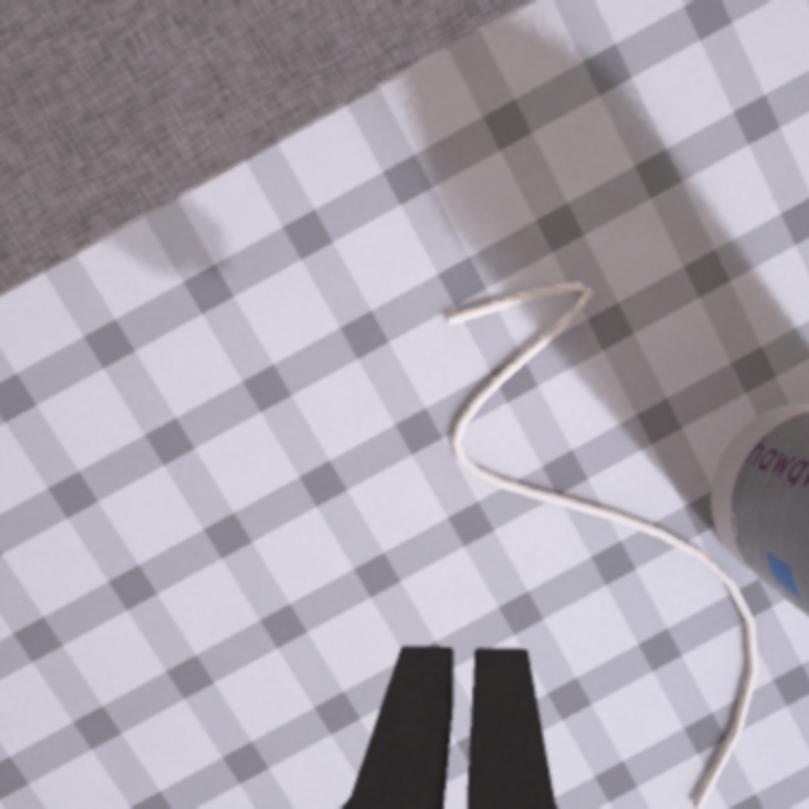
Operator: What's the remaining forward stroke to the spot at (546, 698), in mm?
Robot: About 94 millimeters along the axis.
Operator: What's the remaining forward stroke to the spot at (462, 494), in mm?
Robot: About 103 millimeters along the axis.
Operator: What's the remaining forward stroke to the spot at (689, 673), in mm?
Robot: About 99 millimeters along the axis.
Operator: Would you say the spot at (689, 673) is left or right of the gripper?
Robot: My answer: right.
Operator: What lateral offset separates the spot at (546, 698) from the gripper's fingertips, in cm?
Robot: About 2.3 centimeters right, I think.
